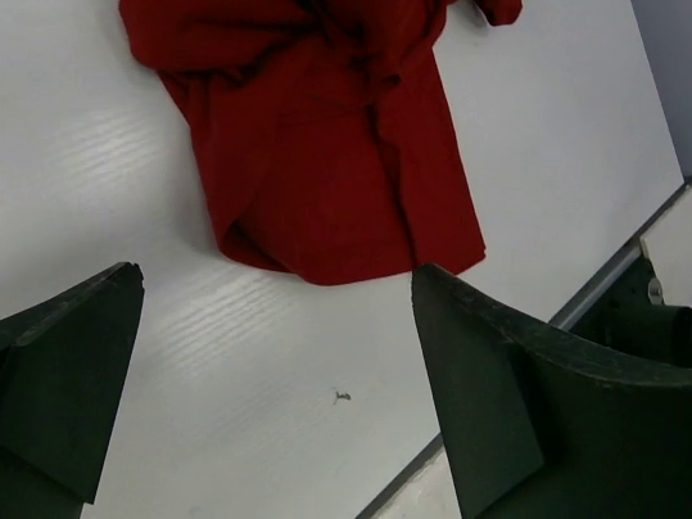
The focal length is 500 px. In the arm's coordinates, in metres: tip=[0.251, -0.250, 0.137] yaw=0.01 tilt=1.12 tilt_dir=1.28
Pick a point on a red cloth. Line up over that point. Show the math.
Red cloth: pixel (286, 21)
Going straight down, the gripper lands at: (160, 282)
Gap right in the picture ≈ 0.050 m
Gap up in the picture ≈ 0.135 m
Picture right, in the arm's axes = (cos(yaw), sin(yaw)) = (cos(0.01), sin(0.01)) = (1.000, 0.010)
Picture up, in the arm's axes = (-sin(yaw), cos(yaw)) = (-0.010, 1.000)
Move = gap right × picture right + gap up × picture up = 0.050 × (1.000, 0.010) + 0.135 × (-0.010, 1.000) = (0.049, 0.136) m
Target = tip + move = (0.251, -0.250) + (0.049, 0.136) = (0.300, -0.114) m
Length of the move = √(0.049² + 0.136²) = 0.145 m
Lined up before moving (within 0.02 m)? 0.145 ≥ 0.02, so no
